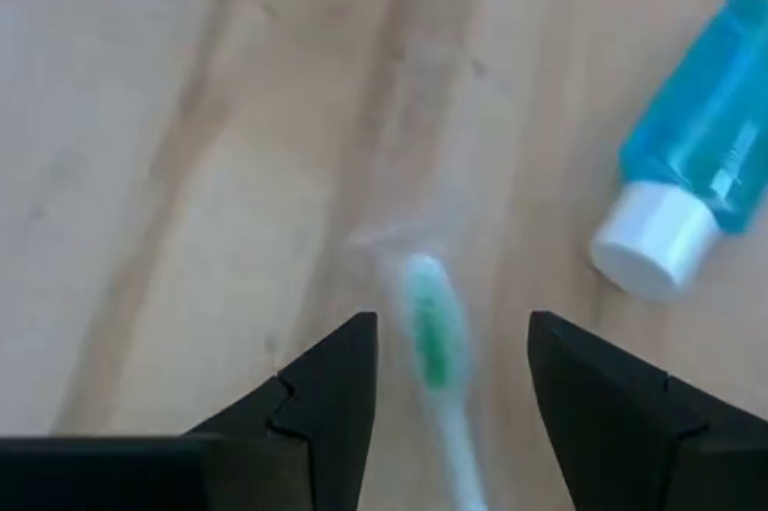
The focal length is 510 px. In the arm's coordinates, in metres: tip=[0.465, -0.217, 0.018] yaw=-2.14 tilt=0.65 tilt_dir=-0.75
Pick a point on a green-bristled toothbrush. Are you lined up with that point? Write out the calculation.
Green-bristled toothbrush: at (436, 364)
Going straight down, the gripper lands at: (437, 335)
Offset right in the image: about 0.000 m
Offset up in the image: about -0.007 m
Image right, in the arm's axes = (cos(yaw), sin(yaw)) = (cos(-2.14), sin(-2.14)) = (-0.539, -0.842)
Image up, in the arm's axes = (-sin(yaw), cos(yaw)) = (0.842, -0.539)
Move = offset right * image right + offset up * image up = 0.000 * (-0.539, -0.842) + (-0.007) * (0.842, -0.539) = (-0.006, 0.004) m
Target = tip + move = (0.465, -0.217) + (-0.006, 0.004) = (0.459, -0.213) m
Length of the move = sqrt((-0.006)^2 + 0.004^2) = 0.007 m
Lined up (within 0.02 m)? 0.007 < 0.02, so yes
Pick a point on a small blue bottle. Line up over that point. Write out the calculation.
Small blue bottle: at (721, 132)
Going straight down, the gripper lands at: (437, 335)
Offset right in the image: about 0.065 m
Offset up in the image: about 0.045 m
Image right, in the arm's axes = (cos(yaw), sin(yaw)) = (cos(-2.14), sin(-2.14)) = (-0.539, -0.842)
Image up, in the arm's axes = (-sin(yaw), cos(yaw)) = (0.842, -0.539)
Move = offset right * image right + offset up * image up = 0.065 * (-0.539, -0.842) + 0.045 * (0.842, -0.539) = (0.003, -0.079) m
Target = tip + move = (0.465, -0.217) + (0.003, -0.079) = (0.468, -0.296) m
Length of the move = sqrt(0.003^2 + (-0.079)^2) = 0.079 m
Lined up before moving (within 0.02 m)? 0.079 >= 0.02, so no
